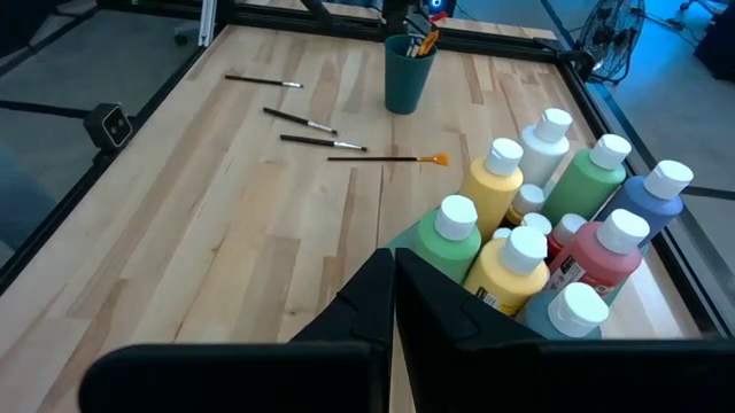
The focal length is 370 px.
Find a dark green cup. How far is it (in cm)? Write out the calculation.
Position in the image: (407, 69)
Edges: (410, 36), (410, 113)
Size in the image = 113 − 36 = 77 px
Real size ≈ 11.9 cm
Depth = focal length × real size / size in the image = 370 × 11.9 / 77 = 57.2 cm
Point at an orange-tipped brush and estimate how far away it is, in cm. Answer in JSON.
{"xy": [440, 158], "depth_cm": 55.8}
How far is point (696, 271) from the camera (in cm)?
44.4
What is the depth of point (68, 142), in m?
1.72
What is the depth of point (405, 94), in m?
0.60
